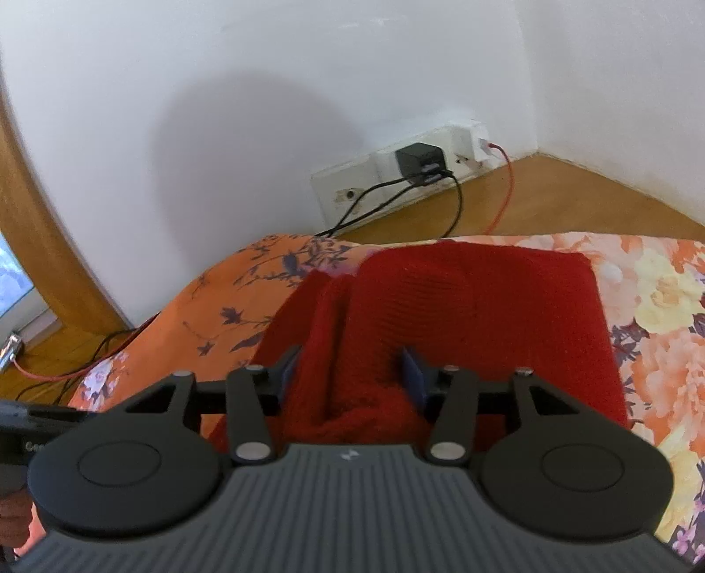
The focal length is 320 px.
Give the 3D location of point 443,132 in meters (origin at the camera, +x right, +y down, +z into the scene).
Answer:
(0.134, -0.205, 0.427)

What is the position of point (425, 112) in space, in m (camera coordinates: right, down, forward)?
(0.107, -0.230, 0.416)

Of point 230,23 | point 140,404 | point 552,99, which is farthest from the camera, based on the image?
point 552,99

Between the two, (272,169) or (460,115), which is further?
(460,115)

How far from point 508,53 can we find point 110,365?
75.7 centimetres

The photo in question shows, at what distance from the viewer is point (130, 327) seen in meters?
0.40

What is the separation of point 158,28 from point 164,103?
9.7 centimetres

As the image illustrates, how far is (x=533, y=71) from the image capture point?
1.360 feet

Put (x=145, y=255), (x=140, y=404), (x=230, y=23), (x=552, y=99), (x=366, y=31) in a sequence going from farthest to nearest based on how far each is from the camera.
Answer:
(x=552, y=99) > (x=145, y=255) > (x=366, y=31) > (x=230, y=23) > (x=140, y=404)

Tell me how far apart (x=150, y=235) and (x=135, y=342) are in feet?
0.47

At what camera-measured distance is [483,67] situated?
1.321ft

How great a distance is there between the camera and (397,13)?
329mm

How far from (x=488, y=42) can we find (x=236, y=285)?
512mm

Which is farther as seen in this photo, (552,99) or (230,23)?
(552,99)

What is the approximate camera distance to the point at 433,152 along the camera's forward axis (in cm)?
37.3

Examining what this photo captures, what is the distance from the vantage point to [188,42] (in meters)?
0.27

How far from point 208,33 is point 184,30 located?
0.03 meters

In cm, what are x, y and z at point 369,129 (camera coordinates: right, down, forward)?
(2.6, -19.3, 40.5)

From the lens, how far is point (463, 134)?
0.40 metres

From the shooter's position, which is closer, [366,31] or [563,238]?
[563,238]

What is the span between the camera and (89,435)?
4.7cm

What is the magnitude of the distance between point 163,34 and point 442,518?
440 millimetres

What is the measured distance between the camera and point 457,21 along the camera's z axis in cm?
35.4
